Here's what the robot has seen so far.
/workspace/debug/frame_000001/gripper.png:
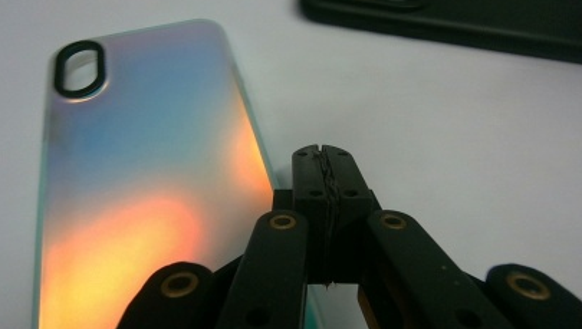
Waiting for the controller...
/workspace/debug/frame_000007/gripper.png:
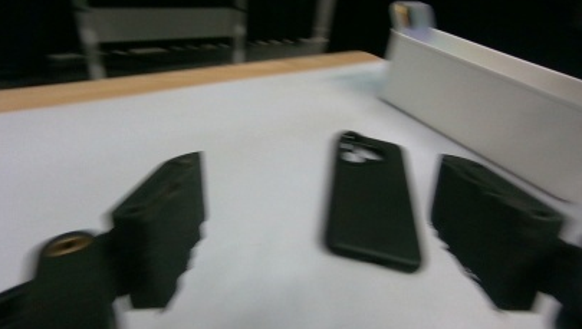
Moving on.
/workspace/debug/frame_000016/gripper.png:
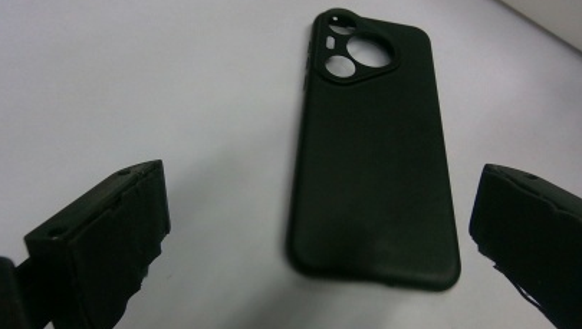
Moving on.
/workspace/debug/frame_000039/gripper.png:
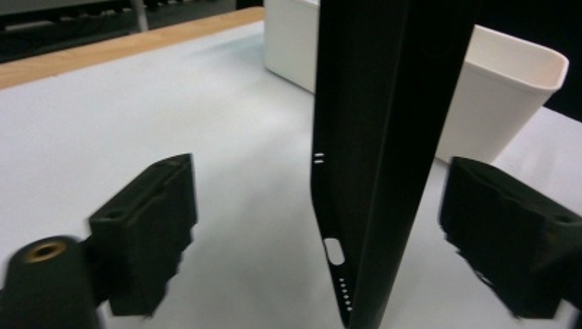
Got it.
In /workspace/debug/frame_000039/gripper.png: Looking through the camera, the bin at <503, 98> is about 22.5 centimetres away.
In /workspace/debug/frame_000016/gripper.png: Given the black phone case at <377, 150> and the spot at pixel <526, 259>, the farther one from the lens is the black phone case at <377, 150>.
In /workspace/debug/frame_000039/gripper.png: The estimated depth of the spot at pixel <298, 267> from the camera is 19.8 centimetres.
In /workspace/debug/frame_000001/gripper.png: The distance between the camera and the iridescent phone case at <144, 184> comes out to 9.9 centimetres.
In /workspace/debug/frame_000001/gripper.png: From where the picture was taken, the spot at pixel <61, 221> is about 9.3 centimetres away.
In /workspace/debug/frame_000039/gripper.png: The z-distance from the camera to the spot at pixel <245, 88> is 34.6 centimetres.
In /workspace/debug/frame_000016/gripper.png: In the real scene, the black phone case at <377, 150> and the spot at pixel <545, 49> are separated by 17.4 centimetres, point to point.
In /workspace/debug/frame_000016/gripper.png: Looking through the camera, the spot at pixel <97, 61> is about 17.7 centimetres away.
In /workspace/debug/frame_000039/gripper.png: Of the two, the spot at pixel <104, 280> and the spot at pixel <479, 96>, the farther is the spot at pixel <479, 96>.
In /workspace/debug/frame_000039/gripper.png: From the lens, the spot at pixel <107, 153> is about 25.1 centimetres away.
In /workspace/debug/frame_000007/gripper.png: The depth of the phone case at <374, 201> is 26.6 centimetres.
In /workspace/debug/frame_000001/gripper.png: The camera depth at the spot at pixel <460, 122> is 13.4 centimetres.
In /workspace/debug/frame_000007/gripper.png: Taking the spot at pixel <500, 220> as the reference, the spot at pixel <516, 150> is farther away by 26.4 centimetres.
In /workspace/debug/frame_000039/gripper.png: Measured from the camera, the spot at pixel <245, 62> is 38.9 centimetres away.
